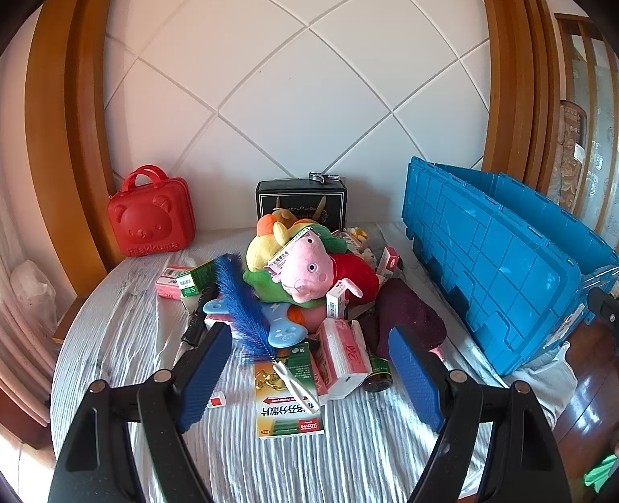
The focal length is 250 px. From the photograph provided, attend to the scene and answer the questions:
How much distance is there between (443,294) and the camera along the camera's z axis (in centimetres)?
55.3

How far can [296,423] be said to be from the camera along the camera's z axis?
1.014 ft

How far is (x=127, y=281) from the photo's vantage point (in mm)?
600

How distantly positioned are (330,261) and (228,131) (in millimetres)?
592

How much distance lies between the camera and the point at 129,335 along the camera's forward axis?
1.426 ft

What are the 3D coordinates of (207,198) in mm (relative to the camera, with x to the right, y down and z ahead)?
(-368, -195, 826)

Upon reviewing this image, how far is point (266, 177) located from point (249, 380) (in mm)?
651

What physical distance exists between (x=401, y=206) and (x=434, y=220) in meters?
0.420

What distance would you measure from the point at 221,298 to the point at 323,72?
735mm

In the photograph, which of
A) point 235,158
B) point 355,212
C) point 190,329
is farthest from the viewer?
point 355,212

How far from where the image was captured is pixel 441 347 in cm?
42.3

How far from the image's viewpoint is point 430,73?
65.2 centimetres

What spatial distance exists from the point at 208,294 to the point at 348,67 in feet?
2.613

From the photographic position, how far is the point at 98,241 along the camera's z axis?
699 millimetres

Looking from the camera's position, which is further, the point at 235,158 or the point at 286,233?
the point at 235,158

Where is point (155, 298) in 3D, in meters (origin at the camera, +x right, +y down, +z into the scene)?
(-0.403, 0.120, 0.545)

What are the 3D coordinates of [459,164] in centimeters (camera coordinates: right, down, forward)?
(62.8, -36.9, 85.1)

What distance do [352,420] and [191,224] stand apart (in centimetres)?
72.8

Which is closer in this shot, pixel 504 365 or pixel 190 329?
pixel 504 365

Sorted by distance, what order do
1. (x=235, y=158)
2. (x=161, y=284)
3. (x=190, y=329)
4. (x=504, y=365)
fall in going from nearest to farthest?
(x=504, y=365), (x=190, y=329), (x=161, y=284), (x=235, y=158)

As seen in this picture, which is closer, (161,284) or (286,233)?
(286,233)

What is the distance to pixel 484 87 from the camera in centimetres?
66.6

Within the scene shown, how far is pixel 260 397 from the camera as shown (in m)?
0.345
